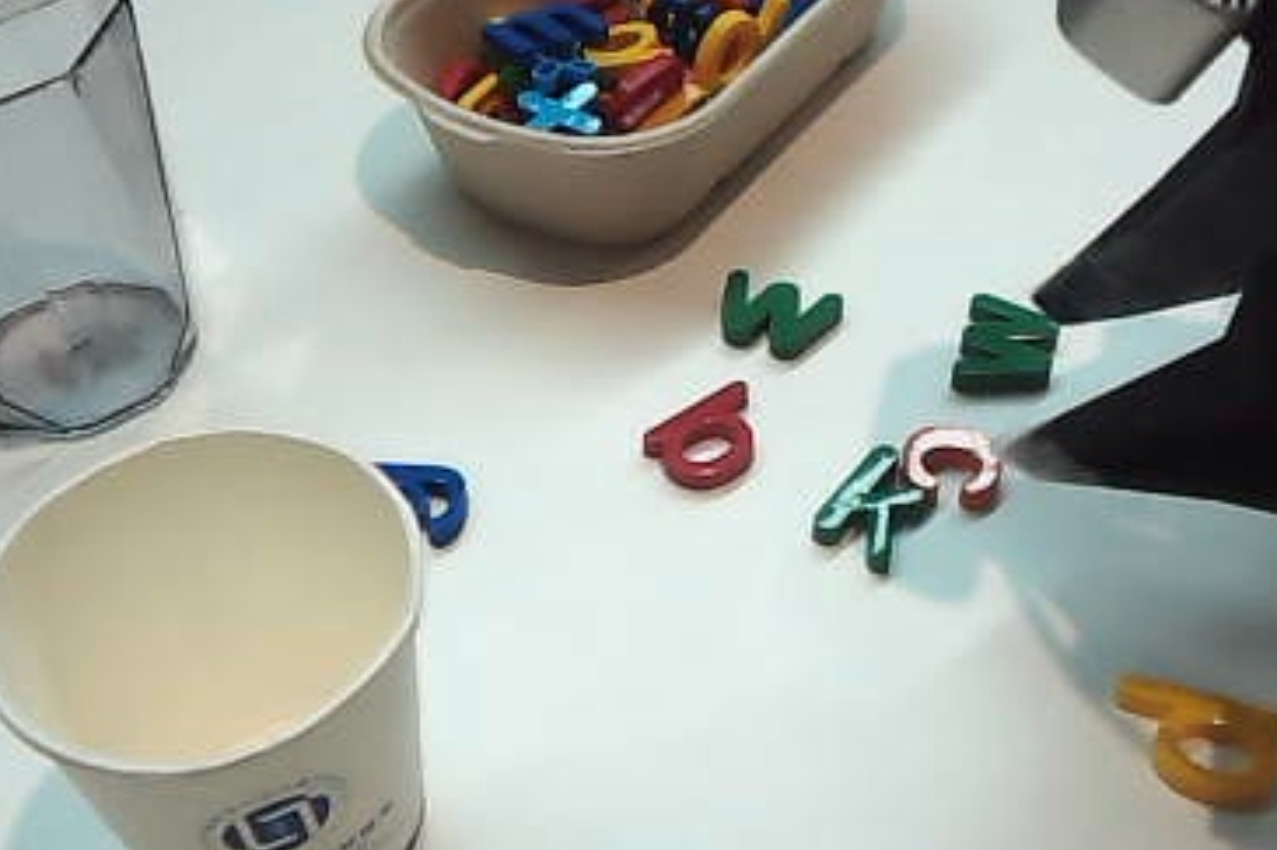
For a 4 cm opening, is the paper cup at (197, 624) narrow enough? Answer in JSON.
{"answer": false}
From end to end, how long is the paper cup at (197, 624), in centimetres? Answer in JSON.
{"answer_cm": 9.6}
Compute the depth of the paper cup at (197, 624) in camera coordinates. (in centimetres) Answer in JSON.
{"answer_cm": 30.7}
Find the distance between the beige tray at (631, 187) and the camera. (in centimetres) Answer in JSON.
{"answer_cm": 41.8}
